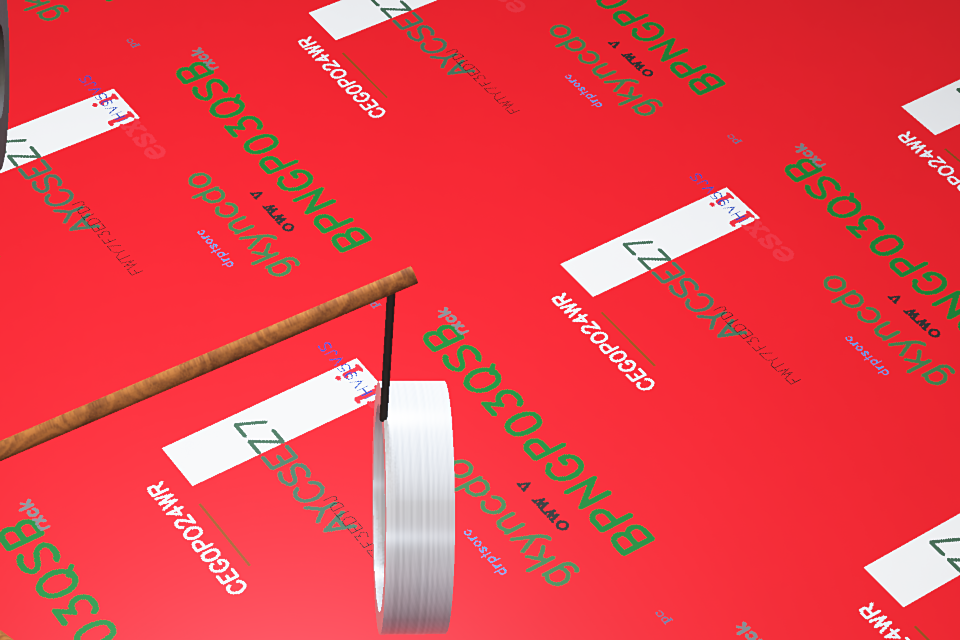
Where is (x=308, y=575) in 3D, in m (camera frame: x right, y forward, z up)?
(-0.080, 1.240, -0.119)

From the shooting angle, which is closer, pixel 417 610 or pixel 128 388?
pixel 128 388

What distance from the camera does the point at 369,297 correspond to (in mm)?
891

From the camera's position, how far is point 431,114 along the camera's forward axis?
1.47 metres

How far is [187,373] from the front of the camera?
885 millimetres

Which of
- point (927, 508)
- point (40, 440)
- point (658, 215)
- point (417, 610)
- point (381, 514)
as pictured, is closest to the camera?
point (40, 440)

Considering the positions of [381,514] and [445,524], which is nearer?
[445,524]

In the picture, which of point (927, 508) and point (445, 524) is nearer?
point (445, 524)

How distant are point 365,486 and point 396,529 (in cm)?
35.3

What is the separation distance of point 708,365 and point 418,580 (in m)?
0.45

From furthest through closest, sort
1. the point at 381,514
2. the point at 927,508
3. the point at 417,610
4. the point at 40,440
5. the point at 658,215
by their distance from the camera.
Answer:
the point at 658,215 → the point at 927,508 → the point at 381,514 → the point at 417,610 → the point at 40,440

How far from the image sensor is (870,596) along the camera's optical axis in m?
1.25

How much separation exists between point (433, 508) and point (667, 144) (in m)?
0.57

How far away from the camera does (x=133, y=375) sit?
1321mm

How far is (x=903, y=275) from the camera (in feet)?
4.62

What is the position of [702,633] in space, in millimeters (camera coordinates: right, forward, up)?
(103, 1231, -145)

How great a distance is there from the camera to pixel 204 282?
4.492ft

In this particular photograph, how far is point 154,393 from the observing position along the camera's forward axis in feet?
2.90

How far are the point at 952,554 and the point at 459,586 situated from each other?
23.8cm

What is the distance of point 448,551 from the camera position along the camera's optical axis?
931mm

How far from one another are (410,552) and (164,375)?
112 mm

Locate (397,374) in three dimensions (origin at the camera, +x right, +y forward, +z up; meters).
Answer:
(-0.041, 1.333, -0.027)

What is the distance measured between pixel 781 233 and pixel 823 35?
0.567 feet
